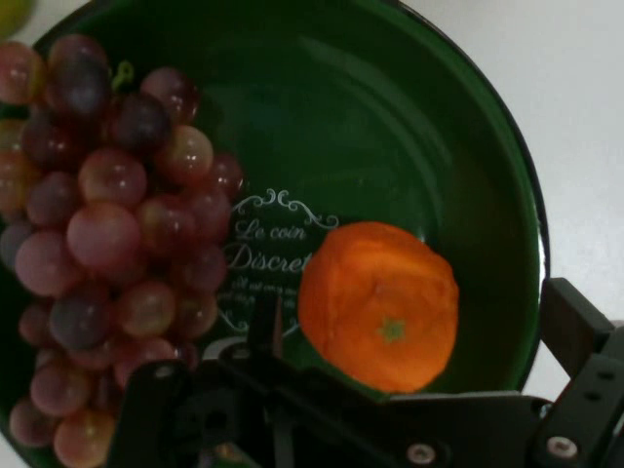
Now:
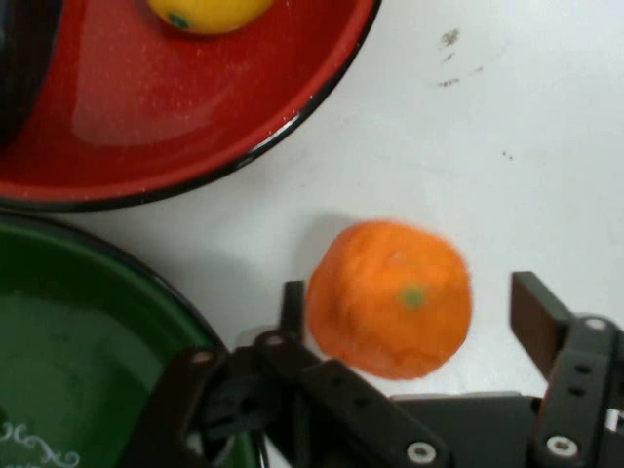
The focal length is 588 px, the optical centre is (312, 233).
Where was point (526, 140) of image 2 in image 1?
out of view
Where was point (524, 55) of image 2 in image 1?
out of view
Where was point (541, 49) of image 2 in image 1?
out of view
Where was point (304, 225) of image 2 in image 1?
out of view
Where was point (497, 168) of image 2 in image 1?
out of view
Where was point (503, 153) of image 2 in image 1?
out of view
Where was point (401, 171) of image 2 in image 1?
out of view
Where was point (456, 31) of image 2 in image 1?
out of view
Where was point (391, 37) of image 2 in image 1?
out of view
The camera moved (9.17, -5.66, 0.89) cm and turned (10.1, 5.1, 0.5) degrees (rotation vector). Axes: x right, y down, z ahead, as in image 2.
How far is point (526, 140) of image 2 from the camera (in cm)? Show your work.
In image 1: out of view, so can't triangulate
Estimated depth ~ 24.8 cm
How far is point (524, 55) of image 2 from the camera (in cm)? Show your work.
In image 1: out of view, so can't triangulate
Estimated depth ~ 26.1 cm
